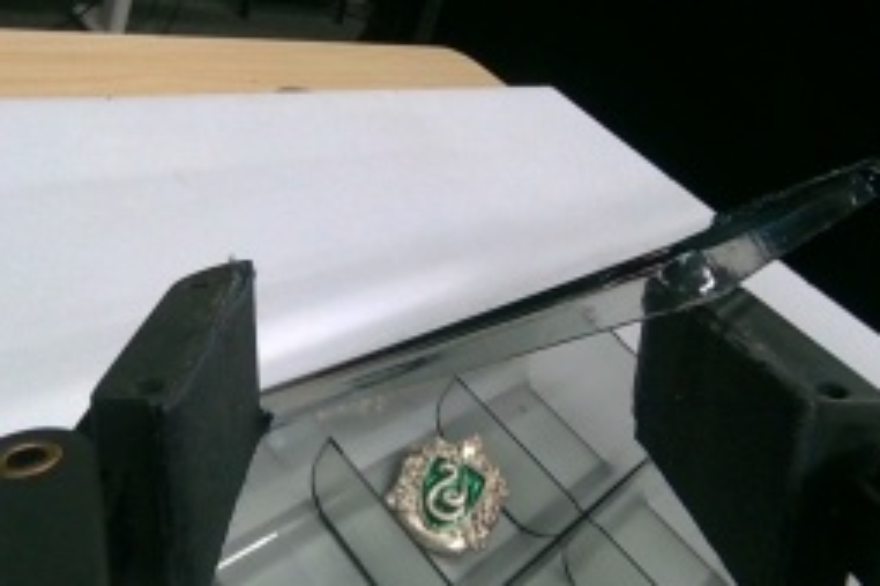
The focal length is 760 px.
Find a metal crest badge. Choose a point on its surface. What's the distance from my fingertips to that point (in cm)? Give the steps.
Where the fingertips would meet: pixel (448, 320), depth ~ 11.4 cm
Metal crest badge: pixel (448, 490), depth ~ 23.3 cm
Forward = object depth - fingertip depth = 23.3 - 11.4 = 11.9 cm
Right of the fingertips ~ 1.0 cm
Down from the fingertips ~ 6.1 cm
Distance = sqrt(forward**2 + right**2 + down**2) = sqrt(11.9**2 + 1.0**2 + 6.1**2) = 13.4 cm
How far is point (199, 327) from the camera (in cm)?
8.3
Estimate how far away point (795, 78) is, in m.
1.067
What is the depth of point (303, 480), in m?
0.218
